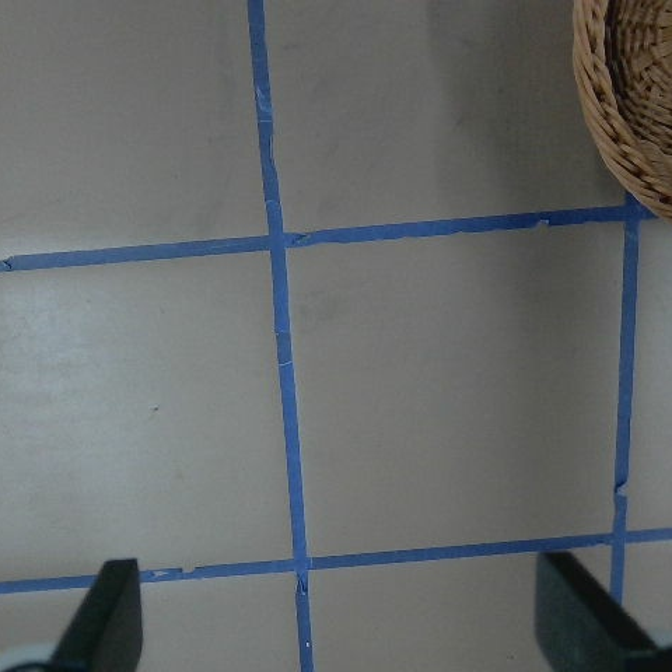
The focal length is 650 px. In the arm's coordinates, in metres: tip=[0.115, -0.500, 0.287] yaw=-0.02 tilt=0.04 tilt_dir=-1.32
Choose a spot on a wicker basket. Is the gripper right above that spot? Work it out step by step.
Wicker basket: pixel (651, 59)
Going straight down, the gripper lands at: (299, 355)
Offset right in the picture ≈ 0.220 m
Offset up in the picture ≈ 0.183 m
Picture right, in the arm's axes = (cos(yaw), sin(yaw)) = (cos(-0.02), sin(-0.02)) = (1.000, -0.020)
Picture up, in the arm's axes = (-sin(yaw), cos(yaw)) = (0.020, 1.000)
Move = offset right * picture right + offset up * picture up = 0.220 * (1.000, -0.020) + 0.183 * (0.020, 1.000) = (0.224, 0.179) m
Target = tip + move = (0.115, -0.500) + (0.224, 0.179) = (0.339, -0.321) m
Distance to move = sqrt(0.224^2 + 0.179^2) = 0.287 m
Lined up (within 0.02 m)? 0.287 >= 0.02, so no
